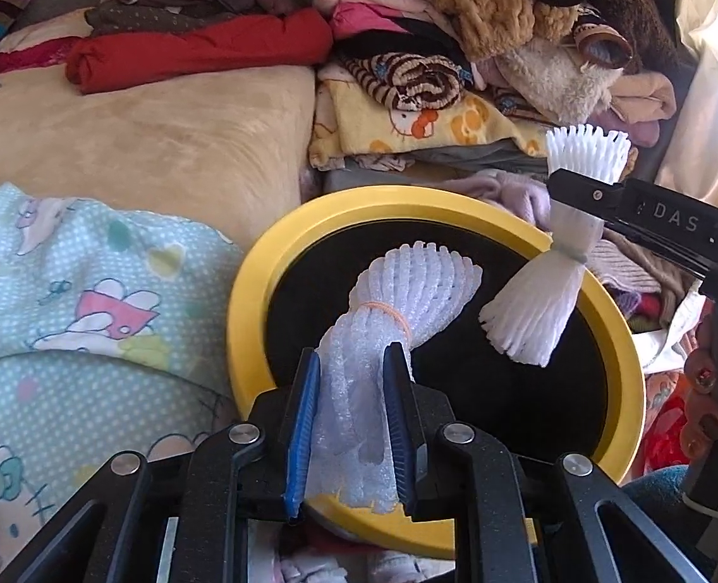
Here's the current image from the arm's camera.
pixel (x=641, y=173) vs pixel (x=657, y=274) nearer camera: pixel (x=657, y=274)
pixel (x=517, y=407) camera distance: 218mm
pixel (x=473, y=7) camera range: 546mm
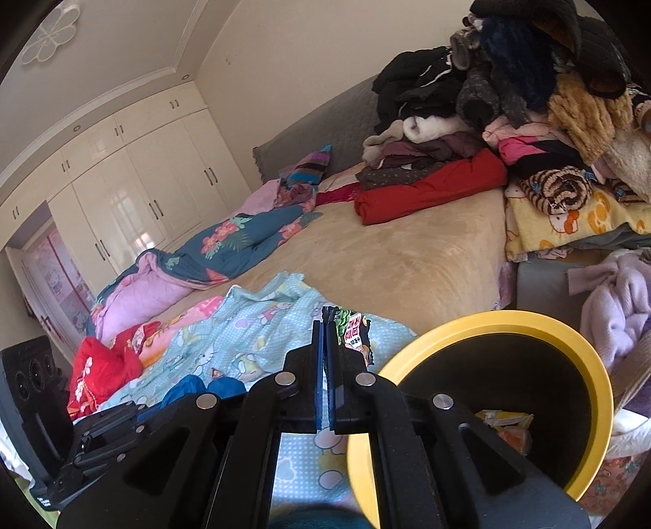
pixel (x=364, y=60) vs pixel (x=120, y=220) nearer camera: pixel (x=364, y=60)
pixel (x=202, y=269) camera distance: 1034mm
pixel (x=223, y=305) camera range: 694mm
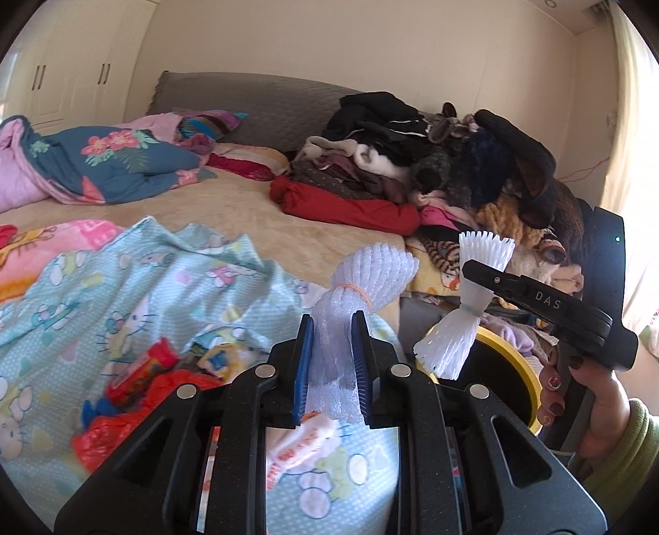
pixel (x=142, y=269) vs pixel (x=324, y=400) nearer camera: pixel (x=324, y=400)
pixel (x=239, y=154) camera distance: 1231mm
pixel (x=273, y=54) camera range: 1342mm
